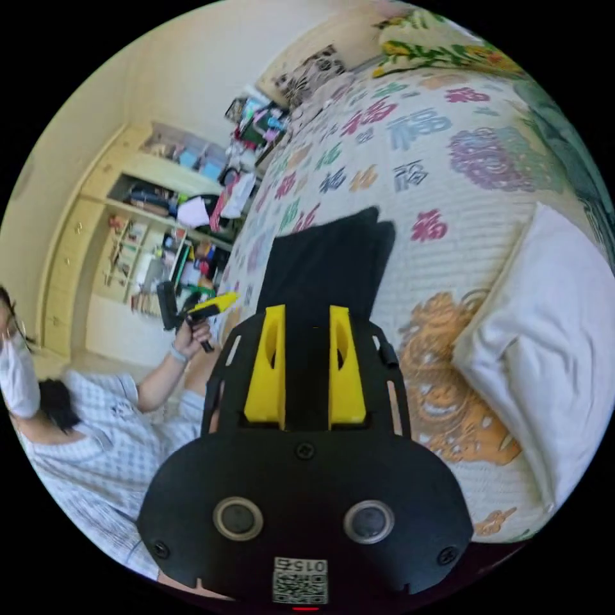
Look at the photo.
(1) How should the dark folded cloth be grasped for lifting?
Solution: Pinch an edge gently
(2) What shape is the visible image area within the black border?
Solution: Roughly circular
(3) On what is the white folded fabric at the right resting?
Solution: The white folded fabric is resting on the patterned bed covering.
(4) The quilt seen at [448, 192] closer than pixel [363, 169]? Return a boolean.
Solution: True
